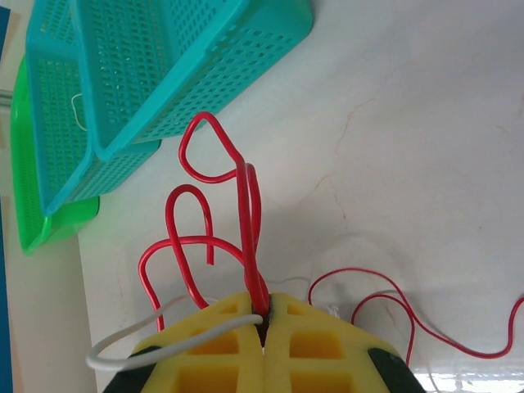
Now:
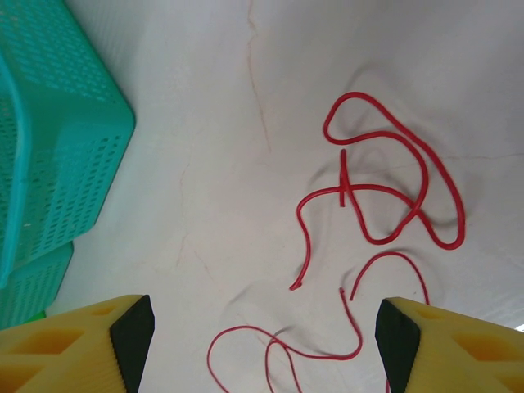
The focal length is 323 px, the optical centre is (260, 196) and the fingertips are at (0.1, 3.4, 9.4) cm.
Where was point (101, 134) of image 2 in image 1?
[281, 30]
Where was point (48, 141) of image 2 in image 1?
[244, 17]
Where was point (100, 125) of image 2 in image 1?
[285, 20]
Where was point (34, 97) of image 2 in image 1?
out of view
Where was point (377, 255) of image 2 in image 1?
out of view
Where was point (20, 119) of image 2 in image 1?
out of view
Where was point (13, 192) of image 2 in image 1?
[183, 61]
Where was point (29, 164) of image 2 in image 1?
[219, 35]
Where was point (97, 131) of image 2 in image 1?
[280, 25]
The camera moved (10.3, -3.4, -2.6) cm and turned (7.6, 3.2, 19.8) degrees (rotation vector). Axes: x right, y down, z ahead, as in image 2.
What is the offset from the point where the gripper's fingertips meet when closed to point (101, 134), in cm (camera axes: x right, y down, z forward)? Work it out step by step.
In image 1: (281, 30)
Lens distortion: small
With the camera's turn undone = (281, 30) rotated by (-7.6, -3.2, -19.8) degrees = (215, 85)
Disparity in x = 215 − 101 = 114 px
Pixels from centre = 215 − 260 = -45 px
Depth = (focal length × move right − pixels from centre × move ahead) / disparity = (323 × 10.3 − (-45) × (-2.6)) / 114 = (3326.9 − 117) / 114 = 3209.9 / 114 = 28.2 cm
Right of the camera = (x − centre x) × depth / focal length = (101 − 260) × 28.2 / 323 = -13.9 cm
Down from the camera = (y − centre y) × depth / focal length = (134 − 196) × 28.2 / 323 = -5.4 cm
Offset = (right, down, depth) − fingertips = (-13.9, -5.4, 28.2) − (0.1, 3.4, 9.4) = (-14.0, -8.8, 18.8) cm
Would closing now pinch that exact spot? no
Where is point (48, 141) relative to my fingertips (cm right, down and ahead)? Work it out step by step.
In image 1: (244, 17)
Lens distortion: small
With the camera's turn undone = (244, 17) rotated by (-7.6, -3.2, -19.8) degrees = (178, 85)
Disparity in x = 178 − 48 = 130 px
Pixels from centre = 178 − 260 = -82 px
Depth = (focal length × move right − pixels from centre × move ahead) / disparity = (323 × 10.3 − (-82) × (-2.6)) / 130 = (3326.9 − 213.2) / 130 = 3113.7 / 130 = 24.0 cm
Right of the camera ≈ -15.9 cm
Down from the camera ≈ -4.2 cm
Offset = (right, down, depth) − fingertips = (-15.9, -4.2, 24.0) − (0.1, 3.4, 9.4) = (-16.0, -7.6, 14.6) cm
Would closing now pinch that exact spot? no
